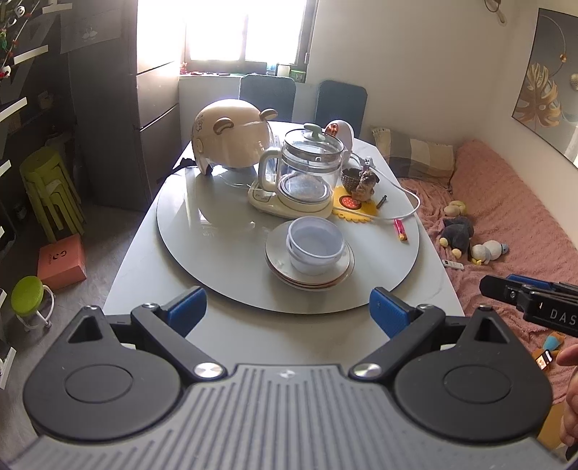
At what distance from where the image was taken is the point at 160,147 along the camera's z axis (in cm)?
159.7

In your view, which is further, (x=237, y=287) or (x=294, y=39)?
(x=294, y=39)

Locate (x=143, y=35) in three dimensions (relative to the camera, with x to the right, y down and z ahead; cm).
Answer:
(-71.6, -99.4, 101.5)

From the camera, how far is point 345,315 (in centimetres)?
54.7

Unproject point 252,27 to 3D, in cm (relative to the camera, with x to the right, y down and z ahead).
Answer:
(-20.8, -134.3, 147.3)

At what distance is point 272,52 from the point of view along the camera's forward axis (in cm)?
159.6

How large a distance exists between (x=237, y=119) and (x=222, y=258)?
1.225 ft

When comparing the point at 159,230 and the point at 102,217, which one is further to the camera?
the point at 102,217

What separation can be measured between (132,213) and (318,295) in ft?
5.40

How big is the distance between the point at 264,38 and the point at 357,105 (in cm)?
78.3

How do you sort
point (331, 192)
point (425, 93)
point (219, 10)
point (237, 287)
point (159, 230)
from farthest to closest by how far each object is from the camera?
point (425, 93)
point (219, 10)
point (331, 192)
point (159, 230)
point (237, 287)

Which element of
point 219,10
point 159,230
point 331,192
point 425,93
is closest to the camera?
point 159,230

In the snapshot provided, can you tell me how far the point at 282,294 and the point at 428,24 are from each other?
1935mm

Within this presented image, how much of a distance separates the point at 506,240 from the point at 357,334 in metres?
1.38

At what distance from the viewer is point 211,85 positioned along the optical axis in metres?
1.61

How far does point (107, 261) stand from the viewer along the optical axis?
140.8cm

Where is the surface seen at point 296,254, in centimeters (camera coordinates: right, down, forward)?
(2.6, 5.0, 55.3)

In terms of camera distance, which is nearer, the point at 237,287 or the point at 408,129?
the point at 237,287

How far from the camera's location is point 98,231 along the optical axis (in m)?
1.55

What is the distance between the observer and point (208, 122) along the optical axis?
28.20 inches

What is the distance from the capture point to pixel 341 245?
0.55 m

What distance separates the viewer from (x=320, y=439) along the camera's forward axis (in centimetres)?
4.1

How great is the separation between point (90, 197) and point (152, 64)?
1.12 meters
